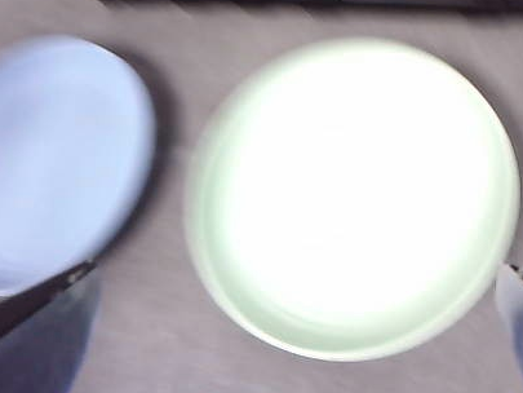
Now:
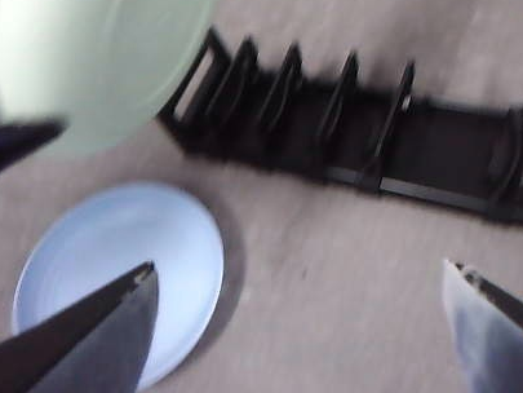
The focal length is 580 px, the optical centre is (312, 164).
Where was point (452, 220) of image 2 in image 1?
[430, 27]
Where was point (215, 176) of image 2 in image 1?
[132, 21]
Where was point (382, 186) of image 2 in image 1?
out of view
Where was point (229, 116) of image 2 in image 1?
out of view
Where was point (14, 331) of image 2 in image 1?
out of view
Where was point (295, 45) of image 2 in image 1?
out of view
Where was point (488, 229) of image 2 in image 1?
[476, 30]
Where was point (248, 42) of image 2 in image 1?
out of view
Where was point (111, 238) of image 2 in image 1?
[21, 110]
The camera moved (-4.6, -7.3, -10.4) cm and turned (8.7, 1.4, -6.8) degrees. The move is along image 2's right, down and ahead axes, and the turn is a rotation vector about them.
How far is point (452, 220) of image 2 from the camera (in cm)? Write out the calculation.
In image 1: (430, 27)
Lens distortion: small
Corrected for the turn = (430, 27) rotated by (-8.7, -1.4, 6.8) degrees = (423, 131)
Parallax in y = 131 - 220 = -89 px
Pixels from centre = 131 - 164 = -33 px
Depth = (focal length * move down - pixels from centre * move ahead) / parallax = (580 * (-7.3) - (-33) * (-10.4)) / (-89) = (-4234 - 343.2) / (-89) = -4577.2 / (-89) = 51.4 cm
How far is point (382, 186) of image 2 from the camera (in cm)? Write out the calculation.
In image 1: out of view, so can't triangulate
Depth ~ 53.0 cm
